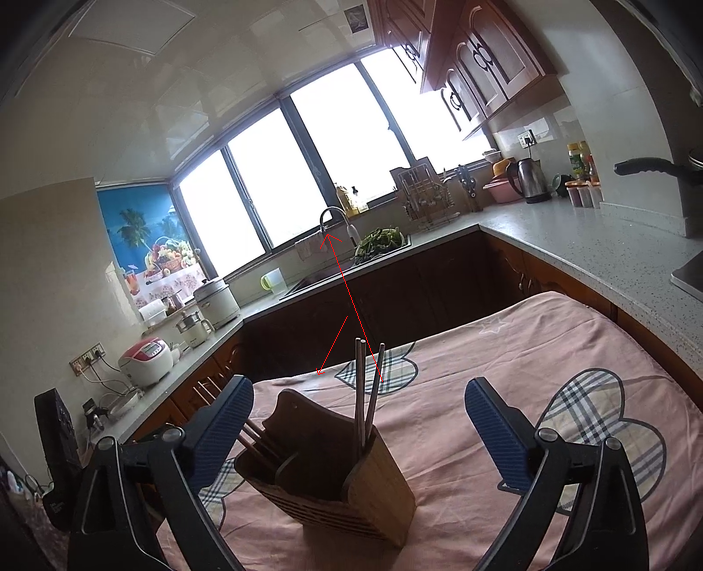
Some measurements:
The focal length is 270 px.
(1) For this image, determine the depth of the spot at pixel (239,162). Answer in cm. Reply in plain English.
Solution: The spot at pixel (239,162) appears at a camera distance of 196 cm.
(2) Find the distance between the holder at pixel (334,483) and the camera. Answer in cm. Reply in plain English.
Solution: The distance from the camera to the holder at pixel (334,483) is 20 cm.
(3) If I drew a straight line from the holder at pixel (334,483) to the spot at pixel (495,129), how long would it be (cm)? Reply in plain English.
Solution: distance from the holder at pixel (334,483) to the spot at pixel (495,129) is roughly 205 cm
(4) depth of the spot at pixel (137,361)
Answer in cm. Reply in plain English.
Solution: The distance from the camera to the spot at pixel (137,361) is 96 cm.
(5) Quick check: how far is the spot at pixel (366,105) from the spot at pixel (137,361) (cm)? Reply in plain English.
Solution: The segment joining the spot at pixel (366,105) and the spot at pixel (137,361) has a length of 221 cm.
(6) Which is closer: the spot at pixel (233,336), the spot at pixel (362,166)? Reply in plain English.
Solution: In the comparison between the spot at pixel (233,336) and the spot at pixel (362,166), the closer to the camera is the spot at pixel (233,336).
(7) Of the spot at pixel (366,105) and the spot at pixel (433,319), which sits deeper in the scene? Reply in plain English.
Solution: Given the spot at pixel (366,105) and the spot at pixel (433,319), the farther one from the lens is the spot at pixel (366,105).
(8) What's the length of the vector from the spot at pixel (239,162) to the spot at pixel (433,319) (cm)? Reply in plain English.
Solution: Taking depth into account, the spot at pixel (239,162) and the spot at pixel (433,319) are 201 cm apart.
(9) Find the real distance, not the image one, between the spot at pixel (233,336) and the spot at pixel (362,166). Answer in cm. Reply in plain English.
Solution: As the crow flies, the spot at pixel (233,336) to the spot at pixel (362,166) is 148 cm.
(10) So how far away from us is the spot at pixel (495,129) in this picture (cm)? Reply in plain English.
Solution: The depth of the spot at pixel (495,129) is 140 cm.
